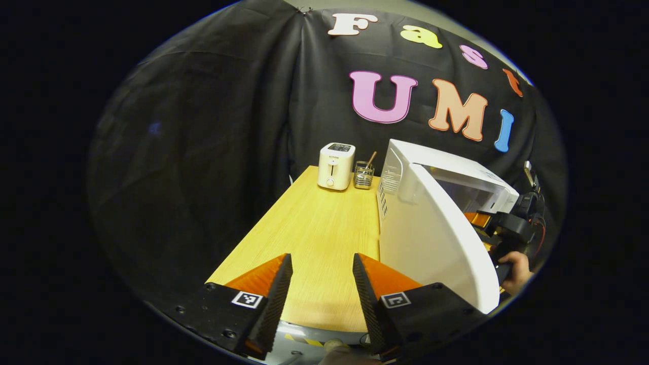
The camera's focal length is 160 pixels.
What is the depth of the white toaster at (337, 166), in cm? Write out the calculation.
Real size ≈ 12.6 cm
Edges: (318, 164), (351, 168)
Size in pixels = √((351 - 318)² + (168 - 164)²) = 33 px
Depth = focal length · real size / size in pixels = 160 · 12.6 / 33 = 61.1 cm
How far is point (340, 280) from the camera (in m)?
0.279
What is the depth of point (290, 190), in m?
0.597
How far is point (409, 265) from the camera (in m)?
0.187
